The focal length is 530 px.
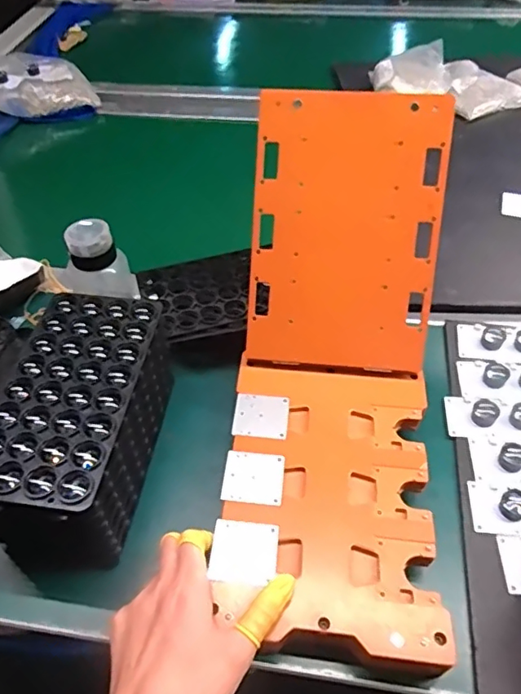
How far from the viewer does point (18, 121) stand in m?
0.885

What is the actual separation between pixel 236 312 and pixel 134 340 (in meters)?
0.123

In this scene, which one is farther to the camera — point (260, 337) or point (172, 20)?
point (172, 20)

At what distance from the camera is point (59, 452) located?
0.366 m

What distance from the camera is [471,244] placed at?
0.650 m

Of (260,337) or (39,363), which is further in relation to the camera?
(260,337)

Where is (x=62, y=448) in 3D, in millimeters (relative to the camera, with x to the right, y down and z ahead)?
(-139, 72, 368)

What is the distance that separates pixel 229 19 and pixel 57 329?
1194mm

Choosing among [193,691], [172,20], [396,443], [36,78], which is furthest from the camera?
[172,20]

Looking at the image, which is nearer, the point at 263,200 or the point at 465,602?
the point at 465,602

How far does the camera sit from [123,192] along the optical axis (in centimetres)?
103.0

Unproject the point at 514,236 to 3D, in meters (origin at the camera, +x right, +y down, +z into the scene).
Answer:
(0.308, -0.133, 0.657)

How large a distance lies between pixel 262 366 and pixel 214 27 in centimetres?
116.4

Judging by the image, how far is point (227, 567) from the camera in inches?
15.10

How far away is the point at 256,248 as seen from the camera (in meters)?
0.476

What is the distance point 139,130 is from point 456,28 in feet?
2.769

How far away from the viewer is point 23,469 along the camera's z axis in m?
0.356

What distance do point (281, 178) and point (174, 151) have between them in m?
0.606

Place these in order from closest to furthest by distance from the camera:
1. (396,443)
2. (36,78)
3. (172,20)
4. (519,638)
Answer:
(519,638)
(396,443)
(36,78)
(172,20)

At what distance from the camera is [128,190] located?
1031 millimetres

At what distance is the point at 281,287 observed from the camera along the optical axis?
48.2 cm

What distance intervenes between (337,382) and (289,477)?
0.345ft

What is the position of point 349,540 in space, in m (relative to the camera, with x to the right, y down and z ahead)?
(0.066, 0.144, 0.398)
